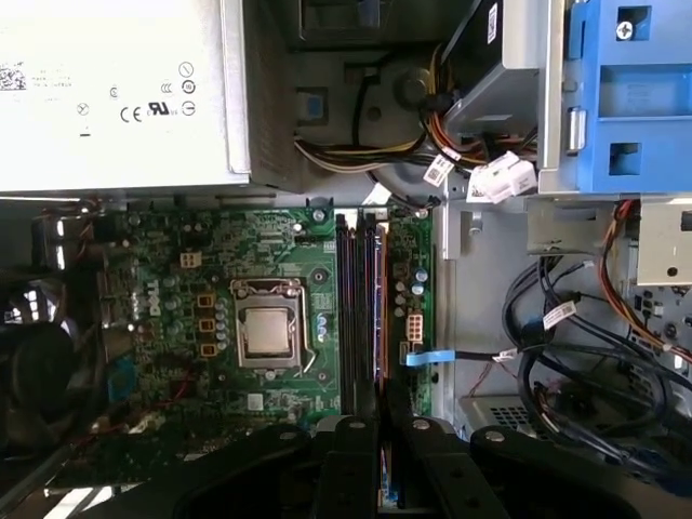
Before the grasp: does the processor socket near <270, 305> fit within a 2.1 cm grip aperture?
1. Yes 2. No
2. No
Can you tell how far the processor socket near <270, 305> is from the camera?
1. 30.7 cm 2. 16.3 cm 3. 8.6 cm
1. 30.7 cm
